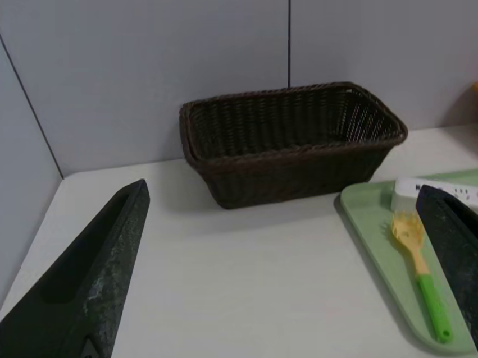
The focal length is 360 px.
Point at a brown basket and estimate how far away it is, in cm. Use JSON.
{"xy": [268, 141], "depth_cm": 61.3}
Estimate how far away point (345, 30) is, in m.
0.548
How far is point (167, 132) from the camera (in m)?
0.605
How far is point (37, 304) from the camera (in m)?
0.070
